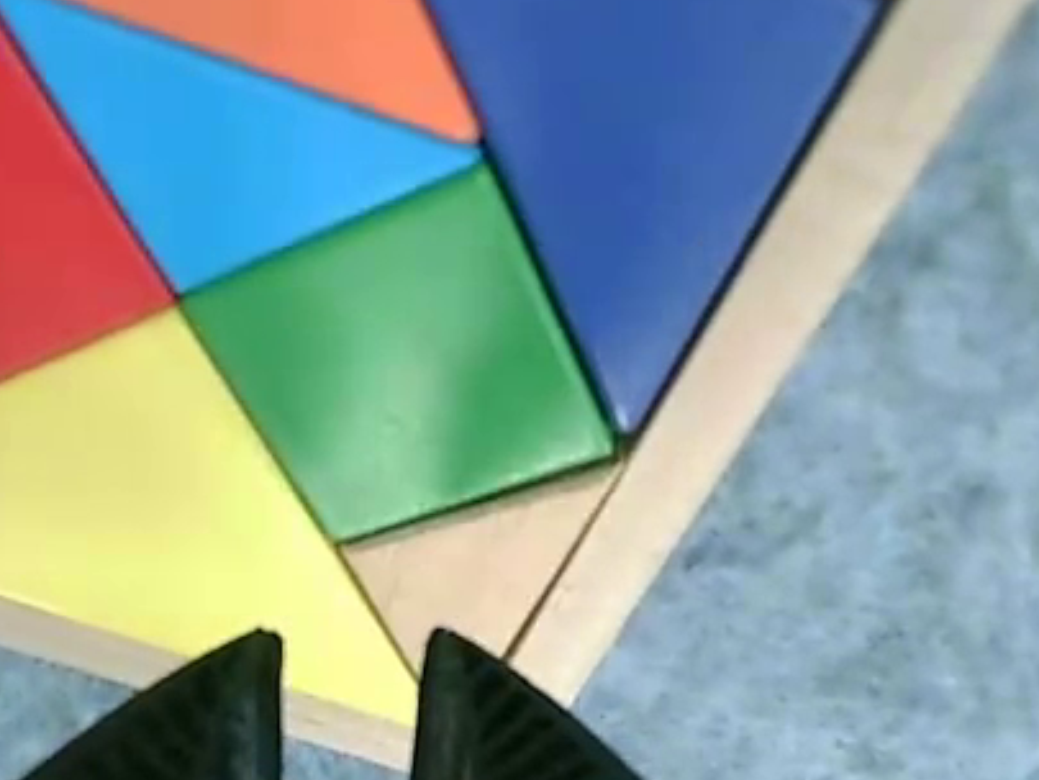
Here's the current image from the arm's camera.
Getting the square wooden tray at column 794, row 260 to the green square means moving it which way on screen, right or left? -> Left
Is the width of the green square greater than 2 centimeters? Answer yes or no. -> Yes
